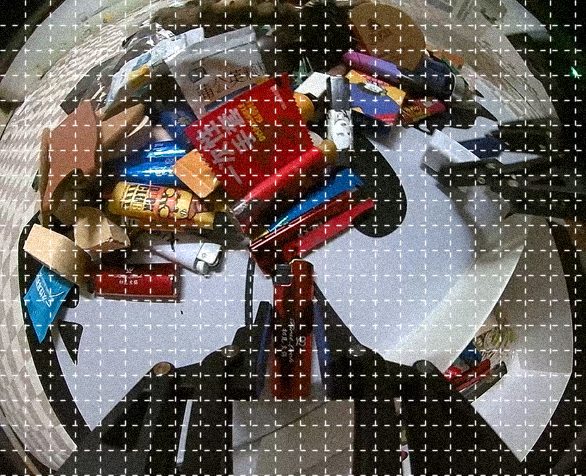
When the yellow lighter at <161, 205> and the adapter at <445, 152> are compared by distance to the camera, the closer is the yellow lighter.
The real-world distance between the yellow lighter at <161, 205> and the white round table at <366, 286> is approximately 139 millimetres.
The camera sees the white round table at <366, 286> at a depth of 143 millimetres.
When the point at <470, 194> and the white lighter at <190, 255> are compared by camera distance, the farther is the point at <470, 194>.
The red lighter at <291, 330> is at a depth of 111 millimetres.
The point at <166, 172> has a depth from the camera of 120 millimetres.
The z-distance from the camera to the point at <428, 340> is 133 millimetres.
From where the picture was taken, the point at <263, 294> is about 137 millimetres away.
